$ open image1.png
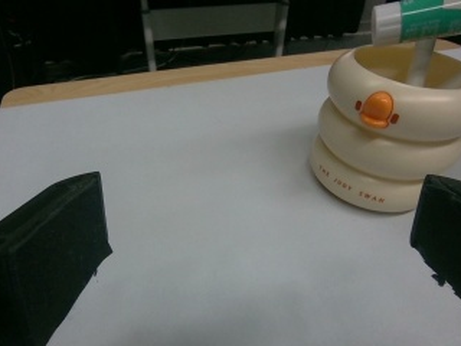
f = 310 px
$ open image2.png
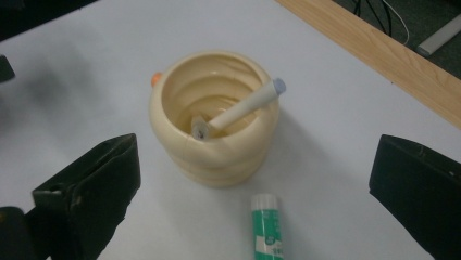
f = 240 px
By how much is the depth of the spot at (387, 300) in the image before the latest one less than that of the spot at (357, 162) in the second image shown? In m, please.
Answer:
0.067
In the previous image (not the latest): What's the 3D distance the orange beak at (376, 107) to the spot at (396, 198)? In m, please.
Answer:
0.073
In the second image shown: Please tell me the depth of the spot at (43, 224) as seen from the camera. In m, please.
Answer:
0.056
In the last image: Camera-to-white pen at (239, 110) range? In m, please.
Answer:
0.172
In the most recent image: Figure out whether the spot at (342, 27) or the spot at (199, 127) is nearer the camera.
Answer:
spot at (199, 127)
